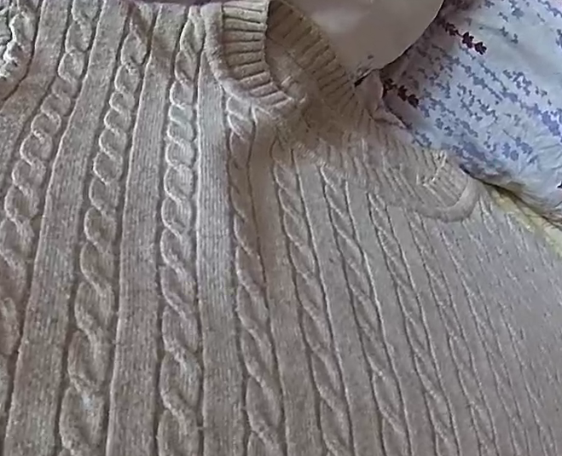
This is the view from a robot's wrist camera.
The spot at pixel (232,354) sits 15.6 cm from the camera.
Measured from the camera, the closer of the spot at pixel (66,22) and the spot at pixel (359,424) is the spot at pixel (359,424).
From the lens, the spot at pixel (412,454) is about 16.8 cm away.
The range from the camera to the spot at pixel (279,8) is 26.9 cm.
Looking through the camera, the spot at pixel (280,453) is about 14.0 cm away.
